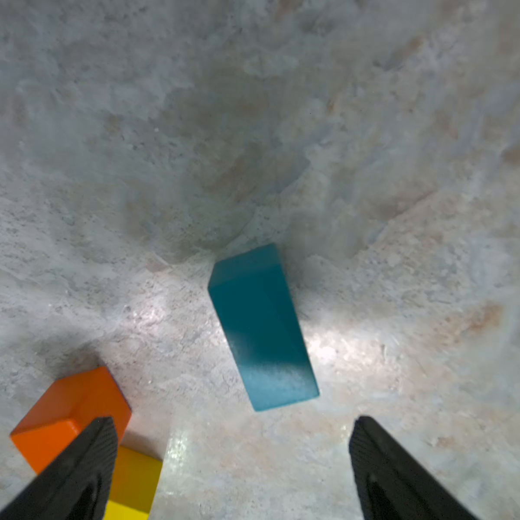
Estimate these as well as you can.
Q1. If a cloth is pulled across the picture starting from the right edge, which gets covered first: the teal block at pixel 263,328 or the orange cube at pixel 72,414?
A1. the teal block

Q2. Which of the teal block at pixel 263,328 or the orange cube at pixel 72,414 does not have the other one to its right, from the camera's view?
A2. the teal block

